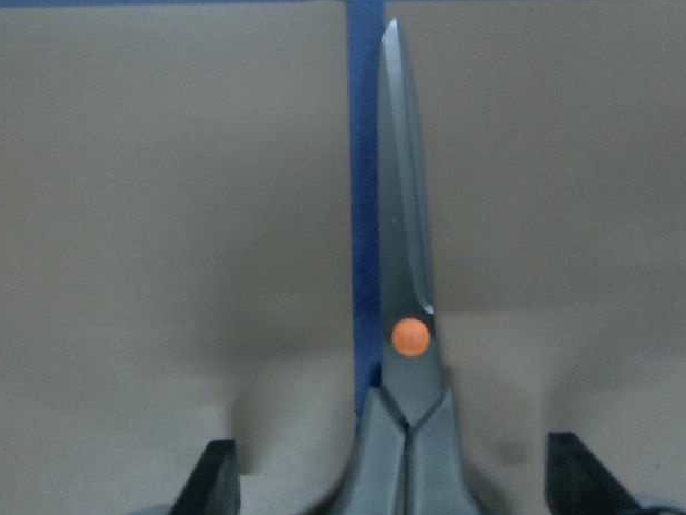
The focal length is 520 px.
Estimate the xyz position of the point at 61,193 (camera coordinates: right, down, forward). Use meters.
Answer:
(-0.076, -0.017, 0.141)

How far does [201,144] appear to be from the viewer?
14.0 cm

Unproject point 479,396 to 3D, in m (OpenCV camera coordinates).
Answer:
(0.039, 0.040, 0.148)

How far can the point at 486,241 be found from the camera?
143mm

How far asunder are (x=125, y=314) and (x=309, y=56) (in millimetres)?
86

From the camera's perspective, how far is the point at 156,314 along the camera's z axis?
145 millimetres

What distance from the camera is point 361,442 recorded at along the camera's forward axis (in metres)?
0.146

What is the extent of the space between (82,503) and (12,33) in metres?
0.131

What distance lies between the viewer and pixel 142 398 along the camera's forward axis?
0.148 m

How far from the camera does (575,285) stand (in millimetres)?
145

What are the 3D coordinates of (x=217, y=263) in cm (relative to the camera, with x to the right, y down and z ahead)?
(-3.4, 0.2, 14.4)

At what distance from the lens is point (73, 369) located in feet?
0.481

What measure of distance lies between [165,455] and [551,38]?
0.156 m

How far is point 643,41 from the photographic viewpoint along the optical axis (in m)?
0.137

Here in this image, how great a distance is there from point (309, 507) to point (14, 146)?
12.9 cm

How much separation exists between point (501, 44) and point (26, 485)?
18.1cm

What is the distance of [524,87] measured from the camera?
139 millimetres

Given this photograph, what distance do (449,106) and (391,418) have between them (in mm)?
86
